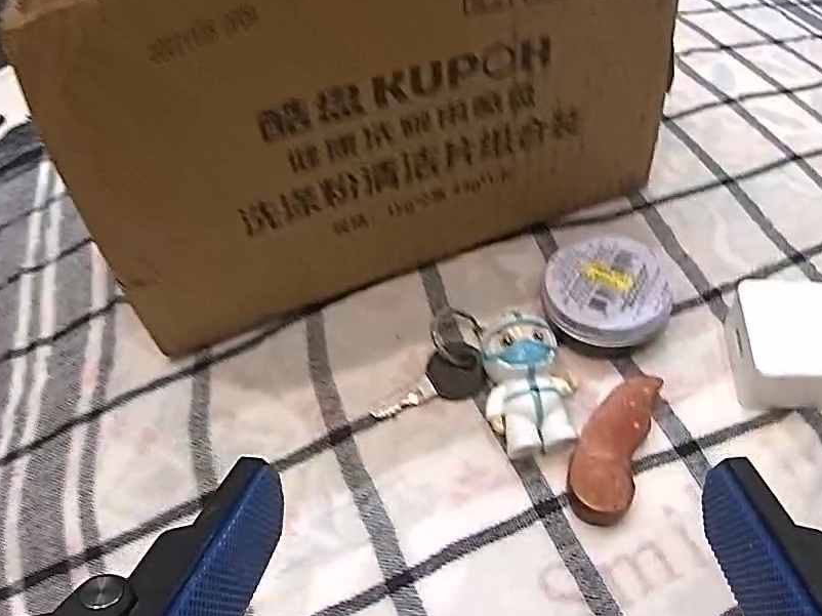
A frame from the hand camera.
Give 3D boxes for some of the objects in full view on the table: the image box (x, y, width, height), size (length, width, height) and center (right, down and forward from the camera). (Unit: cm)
1. white figurine keychain: [480, 311, 98, 149], [4.3, 2.8, 2.5], [3.9, 2.8, 20.7] cm

